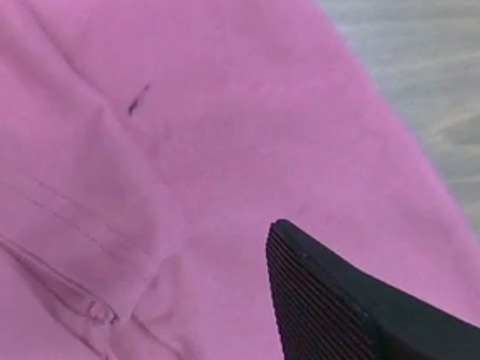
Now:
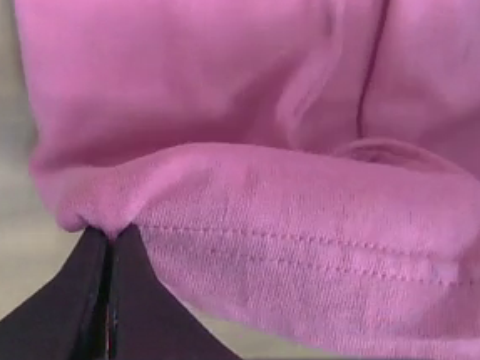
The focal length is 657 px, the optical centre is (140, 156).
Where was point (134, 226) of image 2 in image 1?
moved
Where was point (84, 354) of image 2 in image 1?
on the gripper
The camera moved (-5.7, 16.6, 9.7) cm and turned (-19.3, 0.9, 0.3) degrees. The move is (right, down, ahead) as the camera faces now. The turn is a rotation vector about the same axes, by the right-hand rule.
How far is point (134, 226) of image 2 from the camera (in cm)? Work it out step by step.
Same point in image 1: it moved, so can't triangulate
Estimated depth ≈ 14.3 cm
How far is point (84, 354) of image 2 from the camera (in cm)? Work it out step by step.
Same point in image 1: it moves with the camera, so can't triangulate
Estimated depth ≈ 7.9 cm
